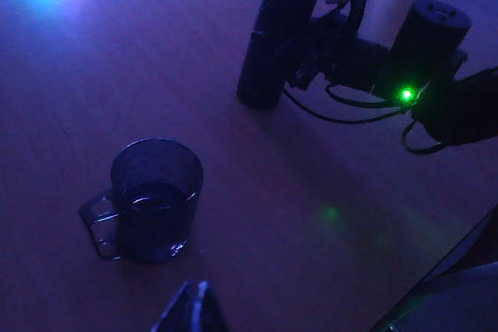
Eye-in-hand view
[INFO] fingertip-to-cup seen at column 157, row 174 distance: 29.0cm
